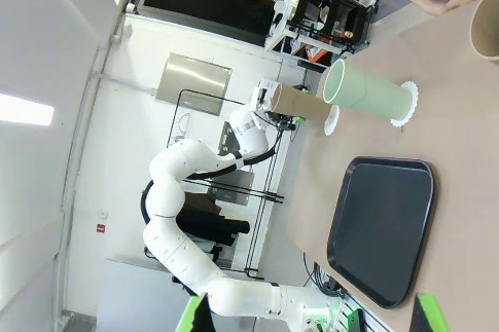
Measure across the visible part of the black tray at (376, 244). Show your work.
Real size ≈ 26.3 cm
Edges: (363, 291), (396, 160)
Apparent size = √((396 − 363)² + (291 − 160)²) = 135 px
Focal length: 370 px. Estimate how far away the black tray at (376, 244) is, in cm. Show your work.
Distance from the camera = focal length × real size ÷ apparent size = 370 × 26.3 ÷ 135 = 72.1 cm
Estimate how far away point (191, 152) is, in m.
1.160
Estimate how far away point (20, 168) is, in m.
2.643
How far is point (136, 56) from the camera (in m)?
4.117
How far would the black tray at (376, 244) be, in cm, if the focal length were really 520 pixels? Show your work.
Distance from the camera = focal length × real size ÷ apparent size = 520 × 26.3 ÷ 135 = 101.3 cm
